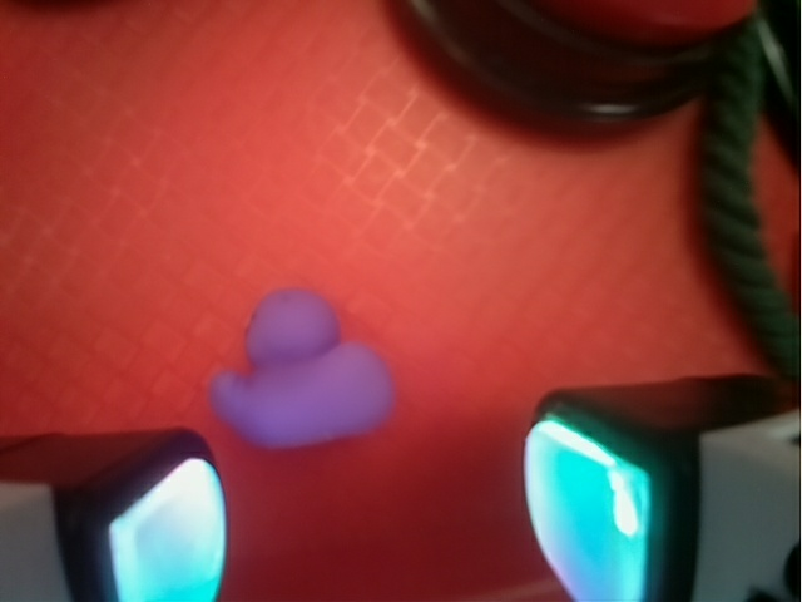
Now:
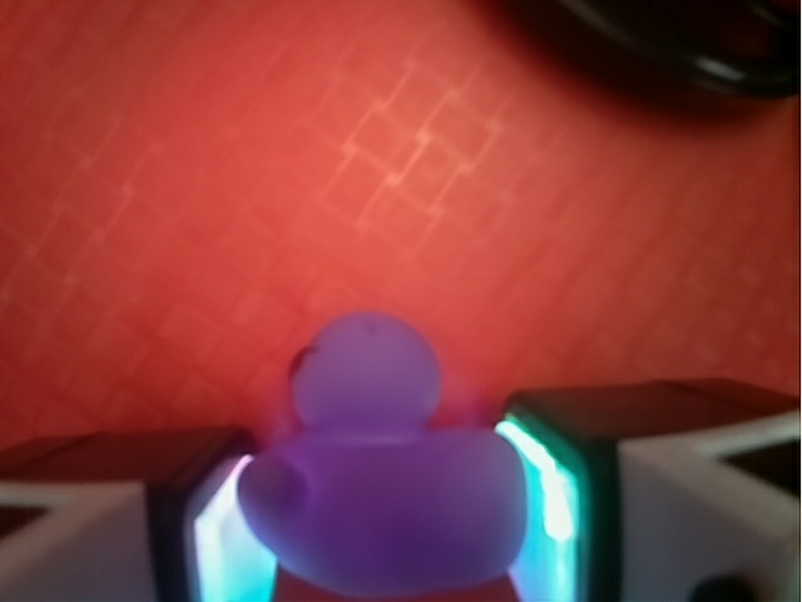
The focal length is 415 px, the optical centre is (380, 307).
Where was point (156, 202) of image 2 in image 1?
[188, 186]
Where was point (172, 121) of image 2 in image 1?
[201, 128]
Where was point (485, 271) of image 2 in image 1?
[422, 243]
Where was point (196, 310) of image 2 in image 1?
[214, 263]
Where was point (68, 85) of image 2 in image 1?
[124, 98]
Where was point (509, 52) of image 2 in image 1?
[447, 82]
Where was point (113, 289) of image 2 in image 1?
[156, 246]
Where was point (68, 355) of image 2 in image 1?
[121, 293]
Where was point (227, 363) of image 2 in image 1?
[235, 302]
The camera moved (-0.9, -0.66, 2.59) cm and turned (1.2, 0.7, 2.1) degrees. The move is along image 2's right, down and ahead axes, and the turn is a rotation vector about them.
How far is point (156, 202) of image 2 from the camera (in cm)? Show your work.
Same point in image 1: (188, 186)
Lens distortion: small
Without the rotation = (188, 186) rotated by (-1.2, -0.7, -2.1) degrees = (179, 202)
Parallax in x = 179 - 156 = 23 px
Pixels from centre = 179 - 380 = -201 px
Depth = (focal length * move right - pixels from centre * move ahead) / parallax = (415 * (-0.9) - (-201) * 2.59) / 23 = (-373.5 - (-520.59)) / 23 = 147.09 / 23 = 6.4 cm
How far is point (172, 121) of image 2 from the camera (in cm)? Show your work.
Same point in image 1: (201, 128)
Lens distortion: too large to triangulate
Depth by eye: about 6.2 cm
